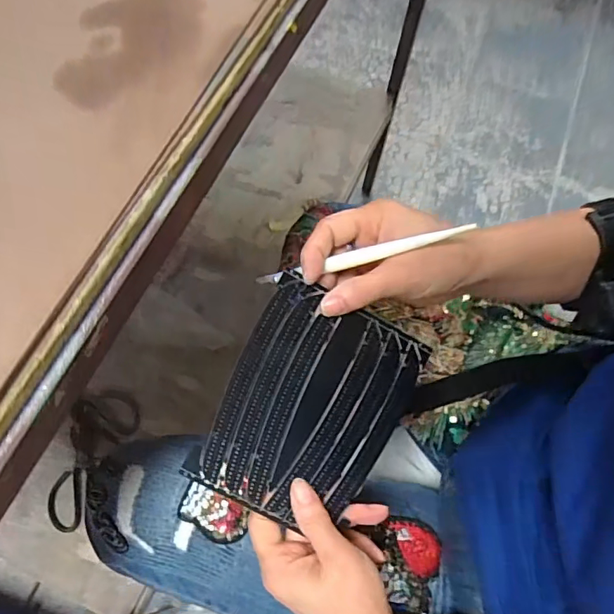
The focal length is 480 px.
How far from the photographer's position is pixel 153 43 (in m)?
0.348

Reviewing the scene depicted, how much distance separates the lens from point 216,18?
370mm

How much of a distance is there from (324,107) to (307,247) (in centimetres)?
76.3

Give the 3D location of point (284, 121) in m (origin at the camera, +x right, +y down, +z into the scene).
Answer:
(-0.053, -0.338, 1.010)

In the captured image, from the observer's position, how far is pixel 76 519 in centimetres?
62.9

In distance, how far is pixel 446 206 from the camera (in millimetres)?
1296

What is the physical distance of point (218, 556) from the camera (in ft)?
1.123

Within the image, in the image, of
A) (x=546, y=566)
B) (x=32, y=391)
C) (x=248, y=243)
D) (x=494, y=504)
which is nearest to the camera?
(x=32, y=391)

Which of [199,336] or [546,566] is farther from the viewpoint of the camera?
[199,336]

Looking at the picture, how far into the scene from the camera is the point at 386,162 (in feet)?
4.336

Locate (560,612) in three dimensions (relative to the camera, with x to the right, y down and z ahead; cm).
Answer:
(15.6, 19.0, 28.4)

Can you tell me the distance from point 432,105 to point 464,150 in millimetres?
157

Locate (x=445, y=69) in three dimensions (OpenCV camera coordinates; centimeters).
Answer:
(34.8, -59.7, 146.9)

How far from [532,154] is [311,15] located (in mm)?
1131

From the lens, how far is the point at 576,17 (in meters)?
1.649

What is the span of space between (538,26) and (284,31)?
1.487 metres

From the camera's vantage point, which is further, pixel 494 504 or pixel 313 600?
pixel 494 504

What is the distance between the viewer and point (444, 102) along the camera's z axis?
1.434 metres

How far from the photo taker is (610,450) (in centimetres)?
24.4

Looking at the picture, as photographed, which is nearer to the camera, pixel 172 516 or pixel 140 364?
pixel 172 516

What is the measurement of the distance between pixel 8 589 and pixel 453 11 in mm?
1757

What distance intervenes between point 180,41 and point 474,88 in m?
1.280

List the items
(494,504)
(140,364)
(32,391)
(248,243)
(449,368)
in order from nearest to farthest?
(32,391)
(494,504)
(449,368)
(140,364)
(248,243)
